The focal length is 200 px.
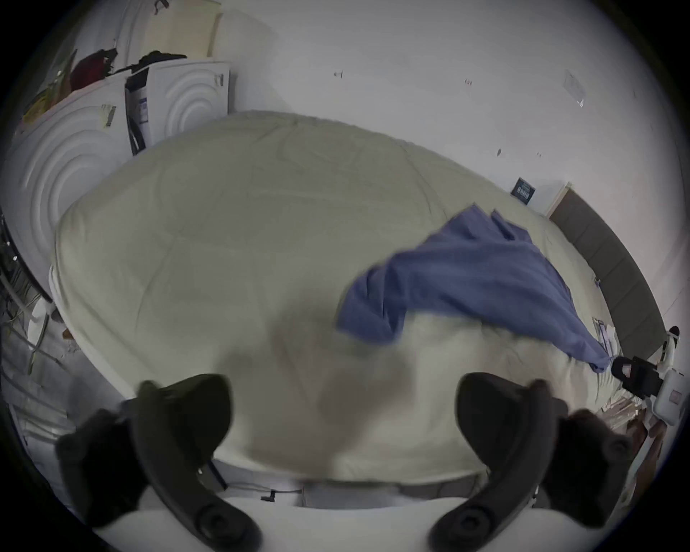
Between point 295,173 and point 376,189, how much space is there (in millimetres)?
175

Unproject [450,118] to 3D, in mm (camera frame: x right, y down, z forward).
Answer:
(546, -825, 759)

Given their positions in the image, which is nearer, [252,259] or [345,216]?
[252,259]

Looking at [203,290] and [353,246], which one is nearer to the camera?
[203,290]

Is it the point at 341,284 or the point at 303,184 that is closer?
the point at 341,284

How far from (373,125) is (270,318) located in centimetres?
108.5

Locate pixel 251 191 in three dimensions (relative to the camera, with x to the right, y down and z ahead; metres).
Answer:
(-0.172, -0.156, 0.327)

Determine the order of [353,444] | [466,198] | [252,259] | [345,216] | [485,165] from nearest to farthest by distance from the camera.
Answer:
[353,444]
[252,259]
[345,216]
[466,198]
[485,165]

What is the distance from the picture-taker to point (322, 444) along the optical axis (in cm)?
14.2

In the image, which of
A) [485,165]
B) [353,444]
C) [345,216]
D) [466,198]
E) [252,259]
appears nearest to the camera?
[353,444]

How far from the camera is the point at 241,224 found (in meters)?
0.275

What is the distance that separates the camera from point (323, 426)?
152 mm

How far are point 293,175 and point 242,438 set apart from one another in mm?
433

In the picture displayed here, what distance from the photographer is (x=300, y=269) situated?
0.810ft

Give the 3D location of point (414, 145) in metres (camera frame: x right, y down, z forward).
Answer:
(0.318, -0.604, 0.783)

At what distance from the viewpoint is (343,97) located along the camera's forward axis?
2.526 feet

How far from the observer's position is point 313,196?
0.344 m

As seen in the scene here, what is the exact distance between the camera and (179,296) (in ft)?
0.627

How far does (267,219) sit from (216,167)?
25.7cm

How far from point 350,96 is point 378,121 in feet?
0.636

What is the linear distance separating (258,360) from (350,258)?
0.557 ft

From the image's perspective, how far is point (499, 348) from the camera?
0.227 m

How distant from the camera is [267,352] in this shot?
182 mm
